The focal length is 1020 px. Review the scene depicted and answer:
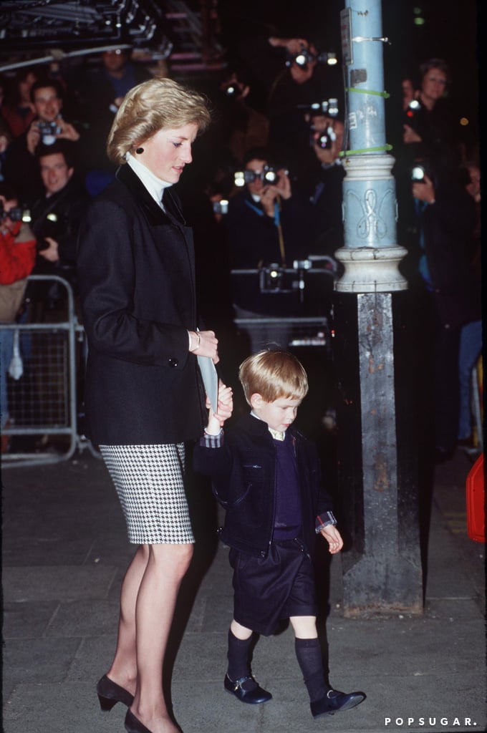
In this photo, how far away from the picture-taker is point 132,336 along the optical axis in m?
3.49

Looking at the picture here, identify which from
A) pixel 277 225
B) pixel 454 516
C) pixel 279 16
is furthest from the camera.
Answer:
pixel 279 16

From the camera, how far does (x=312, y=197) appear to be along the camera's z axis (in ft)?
28.2

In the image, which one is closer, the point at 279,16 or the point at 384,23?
the point at 384,23

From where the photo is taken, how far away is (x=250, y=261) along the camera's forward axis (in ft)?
27.4

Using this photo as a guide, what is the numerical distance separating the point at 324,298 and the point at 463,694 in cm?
464

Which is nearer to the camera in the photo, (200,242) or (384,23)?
(384,23)

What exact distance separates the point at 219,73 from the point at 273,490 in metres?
8.86

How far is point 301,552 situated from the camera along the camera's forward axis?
13.0 feet

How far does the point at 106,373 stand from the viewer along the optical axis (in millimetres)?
3658

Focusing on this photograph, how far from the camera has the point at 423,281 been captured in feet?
26.3

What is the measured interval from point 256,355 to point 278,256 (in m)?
4.47

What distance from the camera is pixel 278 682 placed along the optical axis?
4176 mm

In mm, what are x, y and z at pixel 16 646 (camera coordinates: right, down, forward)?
(-1022, 1265, 4609)

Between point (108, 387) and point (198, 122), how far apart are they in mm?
1009

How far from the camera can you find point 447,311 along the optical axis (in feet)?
25.2

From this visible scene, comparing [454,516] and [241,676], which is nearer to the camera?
[241,676]

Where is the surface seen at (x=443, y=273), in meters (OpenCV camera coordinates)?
(1.51, -0.70, 7.69)

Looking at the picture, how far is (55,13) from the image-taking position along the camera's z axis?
26.6 feet

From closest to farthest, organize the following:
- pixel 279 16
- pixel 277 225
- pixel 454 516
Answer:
pixel 454 516
pixel 277 225
pixel 279 16

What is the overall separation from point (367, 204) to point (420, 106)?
5076 mm

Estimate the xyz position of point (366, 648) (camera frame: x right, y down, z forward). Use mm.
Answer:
(536, 1232, 4457)

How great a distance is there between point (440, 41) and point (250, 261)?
6465 millimetres
